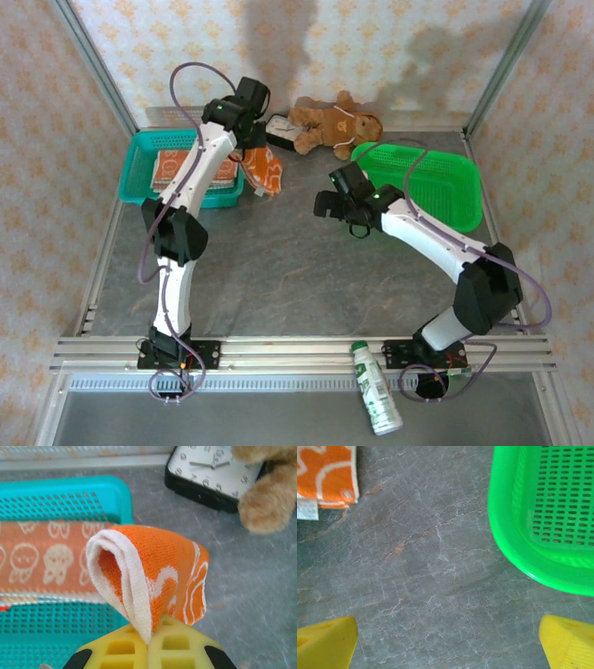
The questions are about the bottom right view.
Before grasping the orange towel at pixel [324, 474], does the gripper need to go left?
a. Yes b. No
Answer: a
What is the distance between the camera and the orange towel at pixel [324, 474]?
a. 0.153 m b. 0.255 m
Answer: b
